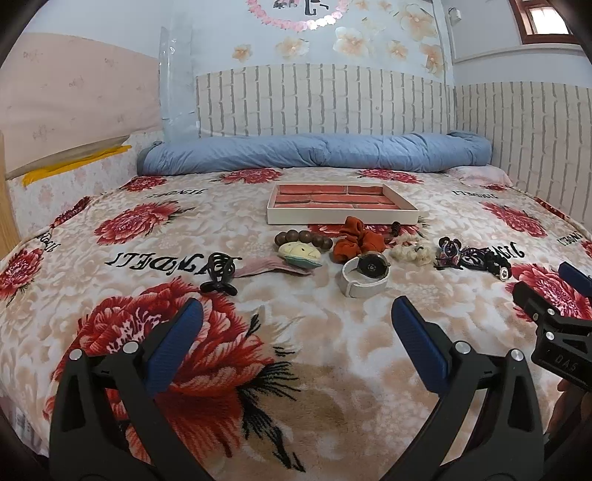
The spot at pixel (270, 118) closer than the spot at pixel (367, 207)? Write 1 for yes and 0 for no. 0
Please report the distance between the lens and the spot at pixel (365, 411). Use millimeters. About 131 millimetres.
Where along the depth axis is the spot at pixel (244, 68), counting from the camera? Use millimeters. About 1140 millimetres.
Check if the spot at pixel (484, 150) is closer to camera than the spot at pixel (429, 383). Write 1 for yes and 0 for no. 0
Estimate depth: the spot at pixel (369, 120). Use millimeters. About 1302 millimetres.
